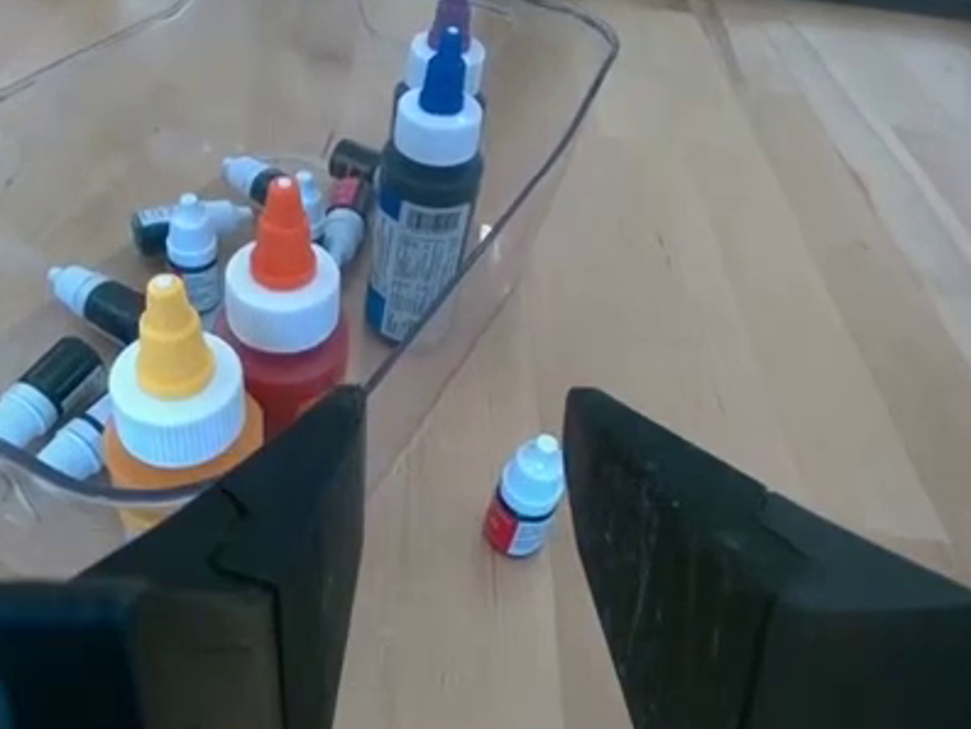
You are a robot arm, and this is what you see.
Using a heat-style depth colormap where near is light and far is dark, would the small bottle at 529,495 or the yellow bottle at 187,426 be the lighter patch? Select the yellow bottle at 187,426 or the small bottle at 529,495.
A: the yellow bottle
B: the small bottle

A

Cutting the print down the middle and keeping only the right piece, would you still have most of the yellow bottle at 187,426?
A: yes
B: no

B

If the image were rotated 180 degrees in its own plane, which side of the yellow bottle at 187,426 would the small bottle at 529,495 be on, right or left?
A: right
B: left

B

